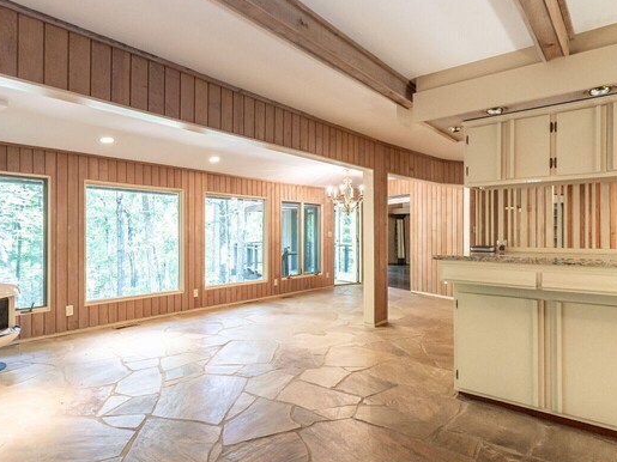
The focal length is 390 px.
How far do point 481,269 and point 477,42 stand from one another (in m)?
1.60

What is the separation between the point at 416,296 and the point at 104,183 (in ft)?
19.3

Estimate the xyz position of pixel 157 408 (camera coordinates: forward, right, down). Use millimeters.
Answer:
(2880, -1109, 1303)

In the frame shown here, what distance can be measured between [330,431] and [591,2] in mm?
3021

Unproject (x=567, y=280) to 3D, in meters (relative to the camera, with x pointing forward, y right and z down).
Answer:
(2.57, 1.64, 0.31)

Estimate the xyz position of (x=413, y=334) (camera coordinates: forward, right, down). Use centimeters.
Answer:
(497, 131, 128)

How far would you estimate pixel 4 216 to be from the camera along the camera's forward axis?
4.51 meters

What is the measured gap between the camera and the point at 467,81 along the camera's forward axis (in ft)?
10.2

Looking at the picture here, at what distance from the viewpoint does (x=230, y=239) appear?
280 inches

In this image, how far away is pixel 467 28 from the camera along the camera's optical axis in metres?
2.54

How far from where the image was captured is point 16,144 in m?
4.43

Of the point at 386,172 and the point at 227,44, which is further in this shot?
the point at 386,172

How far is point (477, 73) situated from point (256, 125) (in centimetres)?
188

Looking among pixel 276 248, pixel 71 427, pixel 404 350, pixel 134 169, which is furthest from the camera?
pixel 276 248

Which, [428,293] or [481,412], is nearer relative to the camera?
[481,412]

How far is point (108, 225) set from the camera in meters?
5.43

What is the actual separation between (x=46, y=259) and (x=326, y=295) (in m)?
4.93

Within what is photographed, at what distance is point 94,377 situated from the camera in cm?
346

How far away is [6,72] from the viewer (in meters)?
2.09

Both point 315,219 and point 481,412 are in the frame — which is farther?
point 315,219

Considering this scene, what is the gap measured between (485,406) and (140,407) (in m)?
2.57

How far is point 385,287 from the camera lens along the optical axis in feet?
18.3

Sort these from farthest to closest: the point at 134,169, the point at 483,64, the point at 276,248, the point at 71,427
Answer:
the point at 276,248 → the point at 134,169 → the point at 483,64 → the point at 71,427
